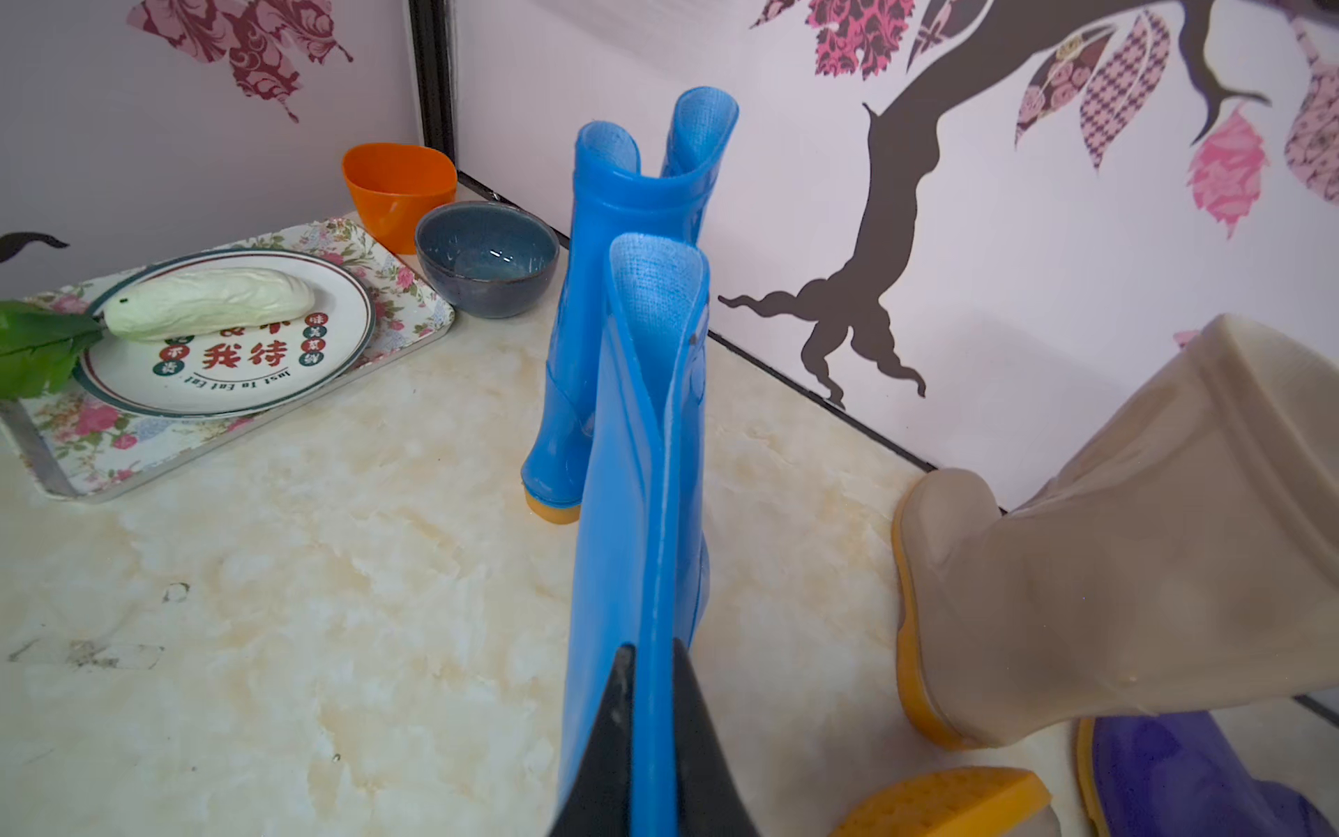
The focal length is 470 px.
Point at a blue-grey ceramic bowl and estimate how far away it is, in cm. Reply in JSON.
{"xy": [485, 245], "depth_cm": 52.5}
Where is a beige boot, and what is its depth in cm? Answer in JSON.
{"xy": [1146, 594], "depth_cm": 21.0}
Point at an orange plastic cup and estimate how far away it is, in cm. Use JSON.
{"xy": [402, 178], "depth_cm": 55.0}
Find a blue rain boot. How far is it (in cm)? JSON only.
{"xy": [621, 201], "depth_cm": 17.9}
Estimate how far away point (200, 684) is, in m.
0.264
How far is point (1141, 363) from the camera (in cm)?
41.6
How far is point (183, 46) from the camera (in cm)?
42.4
